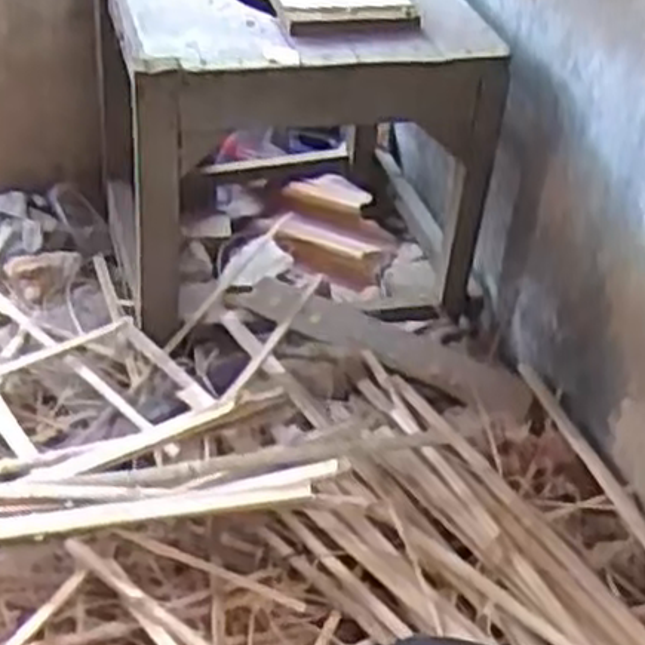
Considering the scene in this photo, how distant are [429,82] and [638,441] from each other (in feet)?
1.491

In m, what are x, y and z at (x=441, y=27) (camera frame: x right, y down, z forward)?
(0.150, -0.373, 1.350)

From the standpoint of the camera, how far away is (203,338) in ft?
4.591

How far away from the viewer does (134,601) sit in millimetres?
1041

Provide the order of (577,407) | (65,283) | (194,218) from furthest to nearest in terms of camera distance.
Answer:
(194,218) > (65,283) > (577,407)

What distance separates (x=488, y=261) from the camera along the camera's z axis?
1458 mm

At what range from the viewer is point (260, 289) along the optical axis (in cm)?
147.3

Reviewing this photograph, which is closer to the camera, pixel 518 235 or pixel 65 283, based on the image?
pixel 518 235

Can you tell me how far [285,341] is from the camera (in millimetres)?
1360

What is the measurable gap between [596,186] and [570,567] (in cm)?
40.4

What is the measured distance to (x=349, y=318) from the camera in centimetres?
141.9

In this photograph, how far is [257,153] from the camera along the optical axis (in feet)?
5.701

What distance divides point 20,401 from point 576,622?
0.692m

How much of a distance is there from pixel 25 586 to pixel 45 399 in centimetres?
27.7

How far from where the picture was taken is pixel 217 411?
119.0 cm

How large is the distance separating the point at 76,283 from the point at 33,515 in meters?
0.502

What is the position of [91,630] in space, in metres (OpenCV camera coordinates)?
(-0.221, 0.295, 1.061)

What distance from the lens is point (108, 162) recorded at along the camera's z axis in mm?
1664

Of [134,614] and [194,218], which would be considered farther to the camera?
[194,218]

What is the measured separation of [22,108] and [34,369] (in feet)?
1.810

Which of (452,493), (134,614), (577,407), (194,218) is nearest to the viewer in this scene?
(134,614)

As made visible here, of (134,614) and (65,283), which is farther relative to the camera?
(65,283)

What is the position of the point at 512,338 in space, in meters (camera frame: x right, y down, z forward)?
(0.255, 0.021, 1.458)
